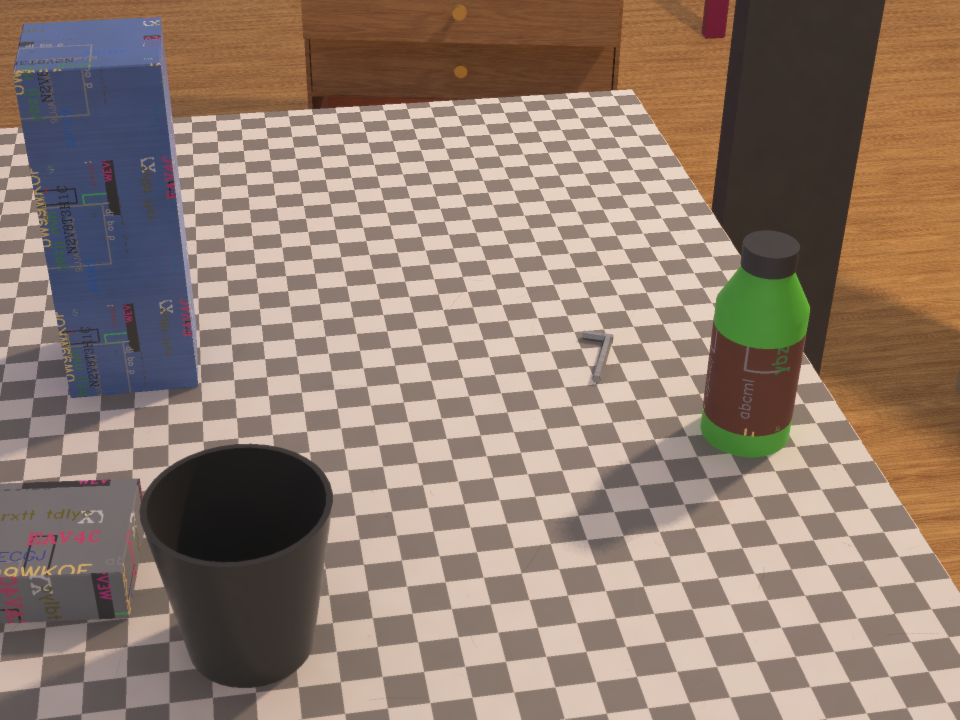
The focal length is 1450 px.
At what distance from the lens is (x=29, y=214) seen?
3.433 feet

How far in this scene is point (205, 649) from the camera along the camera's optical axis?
65.8cm

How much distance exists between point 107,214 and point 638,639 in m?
0.37

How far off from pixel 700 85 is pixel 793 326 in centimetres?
287.0

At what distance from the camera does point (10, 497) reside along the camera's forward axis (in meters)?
0.74

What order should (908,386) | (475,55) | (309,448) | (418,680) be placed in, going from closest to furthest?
(418,680)
(309,448)
(908,386)
(475,55)

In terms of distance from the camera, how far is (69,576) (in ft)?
2.26

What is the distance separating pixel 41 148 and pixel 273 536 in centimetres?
24.8

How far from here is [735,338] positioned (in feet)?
2.57

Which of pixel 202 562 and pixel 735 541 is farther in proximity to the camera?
pixel 735 541

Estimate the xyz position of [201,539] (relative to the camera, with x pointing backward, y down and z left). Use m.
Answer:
(-0.691, 0.086, 0.133)

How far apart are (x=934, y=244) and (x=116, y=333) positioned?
7.748 feet

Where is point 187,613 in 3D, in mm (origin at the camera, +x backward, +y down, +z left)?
(-645, 113, 130)

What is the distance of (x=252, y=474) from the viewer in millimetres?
687

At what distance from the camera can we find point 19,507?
2.396 ft

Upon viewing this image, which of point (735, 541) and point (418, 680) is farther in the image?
point (735, 541)

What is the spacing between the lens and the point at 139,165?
2.573 ft
